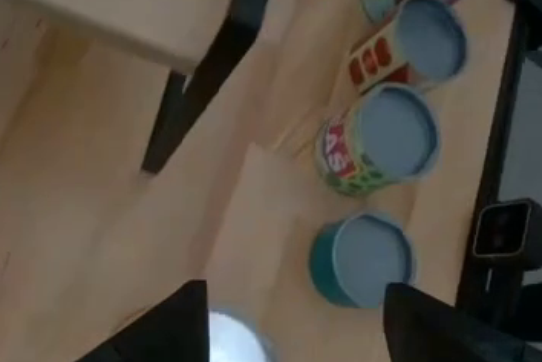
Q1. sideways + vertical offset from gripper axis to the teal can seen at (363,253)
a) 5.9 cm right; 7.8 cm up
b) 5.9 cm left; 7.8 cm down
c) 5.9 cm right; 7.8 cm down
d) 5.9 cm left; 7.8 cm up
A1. c

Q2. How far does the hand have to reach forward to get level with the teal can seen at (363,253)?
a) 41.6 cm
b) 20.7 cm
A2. b

